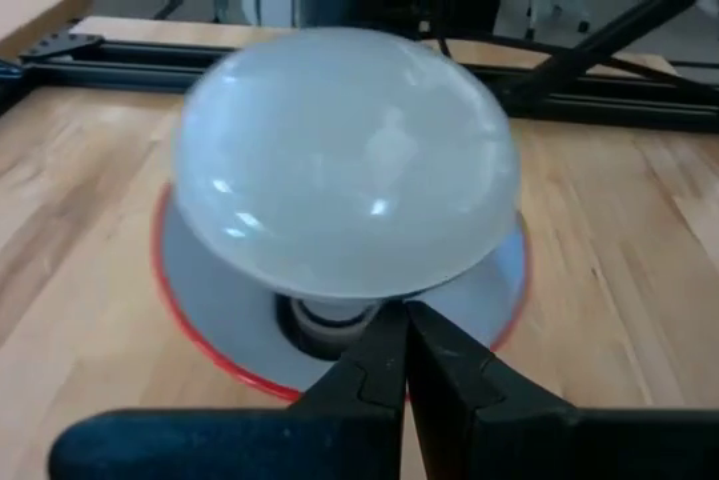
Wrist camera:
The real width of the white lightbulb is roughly 9.0 centimeters.
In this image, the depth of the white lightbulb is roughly 10.6 centimeters.
